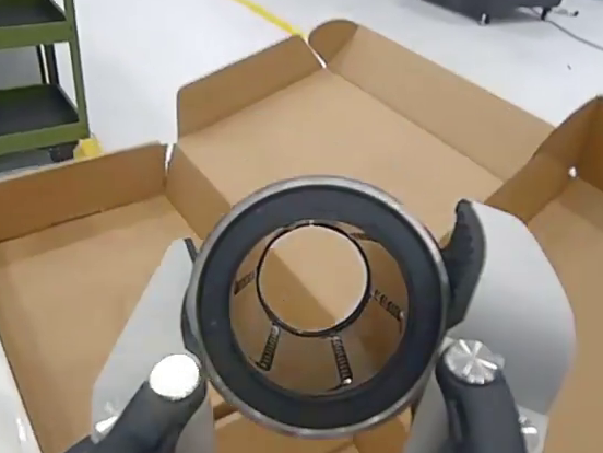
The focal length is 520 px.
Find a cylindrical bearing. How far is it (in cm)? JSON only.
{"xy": [305, 351], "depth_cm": 11.1}
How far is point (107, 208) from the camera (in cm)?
56.5
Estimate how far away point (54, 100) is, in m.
1.705
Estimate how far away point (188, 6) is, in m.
2.813
